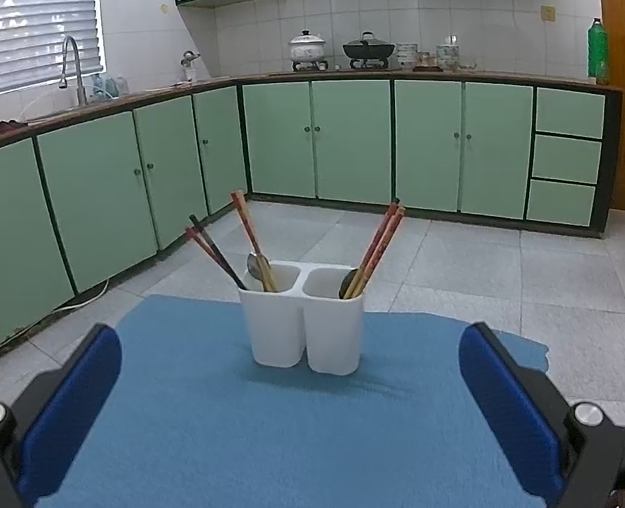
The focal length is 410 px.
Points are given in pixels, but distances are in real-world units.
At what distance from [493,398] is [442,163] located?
206.8 cm

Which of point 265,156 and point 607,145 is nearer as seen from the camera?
point 607,145

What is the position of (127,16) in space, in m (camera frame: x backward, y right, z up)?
(-1.982, -1.110, 1.408)

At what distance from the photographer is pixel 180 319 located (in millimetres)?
618

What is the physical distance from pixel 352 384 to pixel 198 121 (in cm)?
187.1

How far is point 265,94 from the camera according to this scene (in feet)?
7.349

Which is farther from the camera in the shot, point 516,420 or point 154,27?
point 154,27

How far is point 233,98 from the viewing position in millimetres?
2280

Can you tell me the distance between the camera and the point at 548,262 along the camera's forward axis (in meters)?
1.663

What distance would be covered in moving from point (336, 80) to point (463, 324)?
5.841 ft

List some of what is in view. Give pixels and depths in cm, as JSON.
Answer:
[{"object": "blue mat", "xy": [275, 480], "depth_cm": 36.8}, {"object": "white two-compartment utensil holder", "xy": [302, 329], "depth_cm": 50.0}, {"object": "spoon", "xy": [253, 267], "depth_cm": 51.0}]

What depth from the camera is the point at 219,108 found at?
216.5 centimetres

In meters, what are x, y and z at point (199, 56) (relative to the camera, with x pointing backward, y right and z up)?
(-2.509, -0.771, 1.343)

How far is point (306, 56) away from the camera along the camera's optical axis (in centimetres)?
223.8

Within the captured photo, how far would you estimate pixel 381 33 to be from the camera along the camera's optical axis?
7.520ft

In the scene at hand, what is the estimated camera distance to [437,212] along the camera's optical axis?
2134 mm

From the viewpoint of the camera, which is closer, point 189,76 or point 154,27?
point 154,27

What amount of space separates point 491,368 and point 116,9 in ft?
8.542
